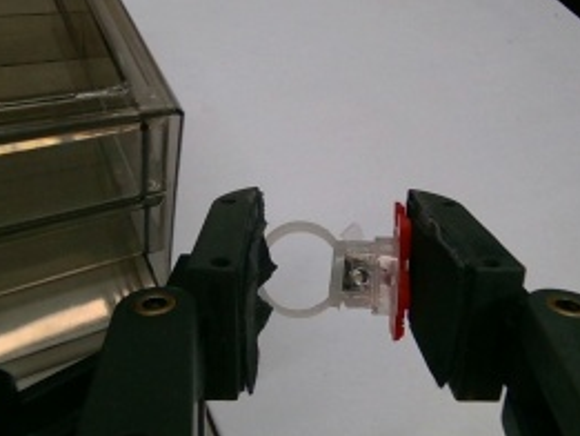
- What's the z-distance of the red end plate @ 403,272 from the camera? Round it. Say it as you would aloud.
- ten centimetres
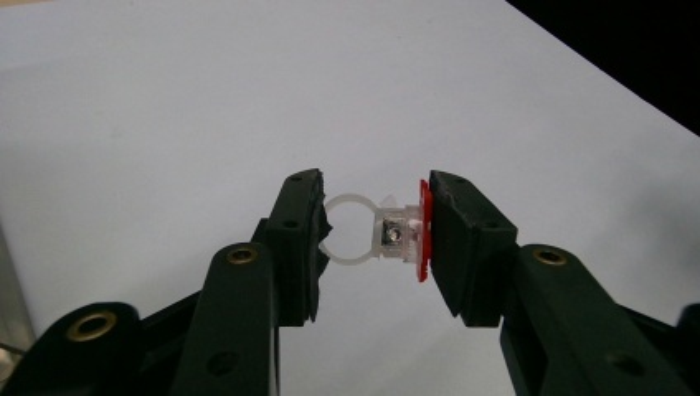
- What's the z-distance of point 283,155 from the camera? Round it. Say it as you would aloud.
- twenty-two centimetres
